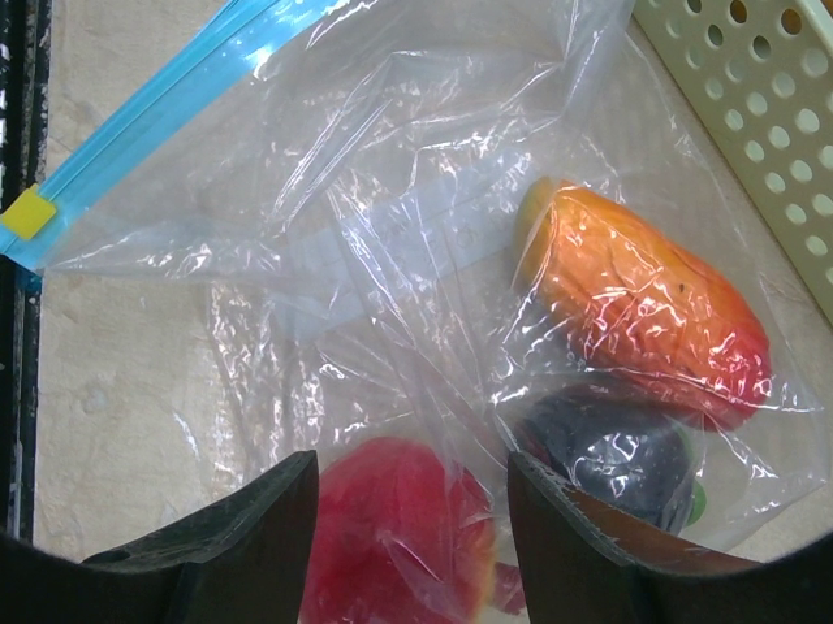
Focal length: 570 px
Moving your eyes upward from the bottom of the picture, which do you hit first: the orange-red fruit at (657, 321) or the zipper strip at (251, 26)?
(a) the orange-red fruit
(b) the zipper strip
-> (a)
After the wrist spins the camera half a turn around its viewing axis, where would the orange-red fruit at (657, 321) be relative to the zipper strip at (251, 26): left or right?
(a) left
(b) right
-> (a)
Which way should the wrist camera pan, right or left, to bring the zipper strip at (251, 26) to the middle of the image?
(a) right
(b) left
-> (b)
